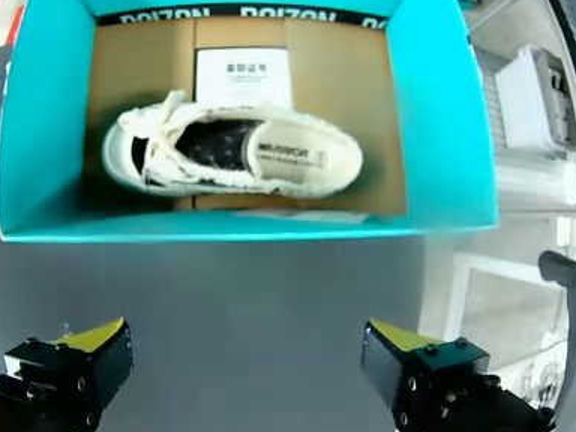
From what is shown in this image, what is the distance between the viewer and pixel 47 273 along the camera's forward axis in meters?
0.31

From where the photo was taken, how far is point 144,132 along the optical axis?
0.859 ft

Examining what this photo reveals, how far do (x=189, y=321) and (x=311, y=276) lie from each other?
14.9cm

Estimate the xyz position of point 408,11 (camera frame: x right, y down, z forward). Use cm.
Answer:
(14.9, -23.6, 29.6)

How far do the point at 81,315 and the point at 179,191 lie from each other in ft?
0.70

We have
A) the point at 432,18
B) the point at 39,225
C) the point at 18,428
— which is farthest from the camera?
the point at 432,18

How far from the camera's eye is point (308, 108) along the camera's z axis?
1.158 feet

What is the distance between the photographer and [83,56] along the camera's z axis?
289 millimetres

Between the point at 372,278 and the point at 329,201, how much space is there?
0.349ft

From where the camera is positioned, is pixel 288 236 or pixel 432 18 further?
pixel 432 18

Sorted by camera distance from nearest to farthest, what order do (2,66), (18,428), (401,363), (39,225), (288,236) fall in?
(18,428)
(401,363)
(288,236)
(39,225)
(2,66)

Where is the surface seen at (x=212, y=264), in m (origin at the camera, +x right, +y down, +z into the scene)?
(-0.083, 0.054, 0.342)

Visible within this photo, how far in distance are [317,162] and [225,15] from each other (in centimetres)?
21.7

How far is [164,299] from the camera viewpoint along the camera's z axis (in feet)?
1.10

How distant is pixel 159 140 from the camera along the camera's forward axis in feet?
0.83

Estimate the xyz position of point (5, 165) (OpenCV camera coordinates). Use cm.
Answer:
(-22.0, -4.1, 17.3)

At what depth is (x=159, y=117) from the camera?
25.4 centimetres

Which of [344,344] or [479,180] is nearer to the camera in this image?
[479,180]

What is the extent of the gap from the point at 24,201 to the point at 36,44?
15.2 cm

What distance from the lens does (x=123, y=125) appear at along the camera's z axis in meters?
0.27

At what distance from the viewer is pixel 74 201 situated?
29.2 cm

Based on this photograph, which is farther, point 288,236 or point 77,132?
point 77,132

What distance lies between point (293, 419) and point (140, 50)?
20.22 inches
